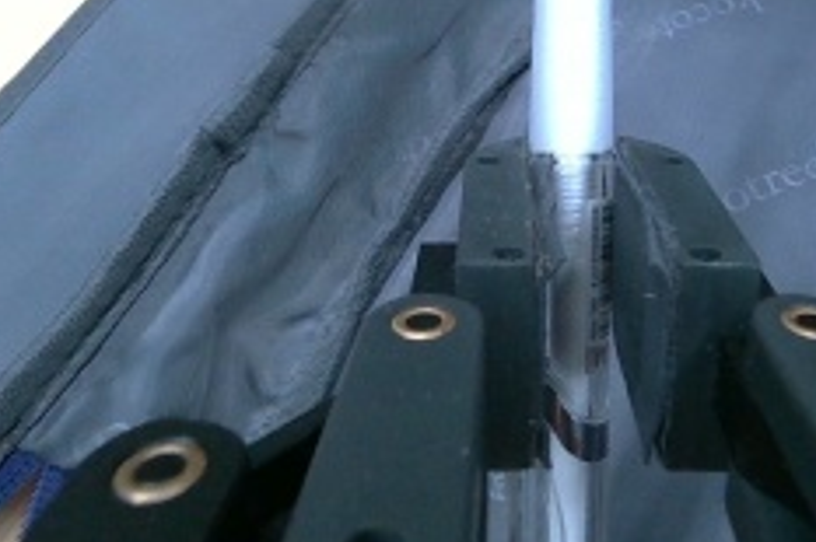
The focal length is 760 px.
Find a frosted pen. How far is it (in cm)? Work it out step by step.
Pixel: (572, 134)
Endpoints: (532, 165), (609, 166)
Size in the image = sqrt((609 - 532)**2 + (166 - 165)**2) = 77 px
Real size ~ 1.0 cm
Depth = focal length * real size / size in the image = 760 * 1.0 / 77 = 9.9 cm
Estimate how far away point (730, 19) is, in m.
0.181
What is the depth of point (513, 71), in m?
0.180
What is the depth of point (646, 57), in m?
0.181
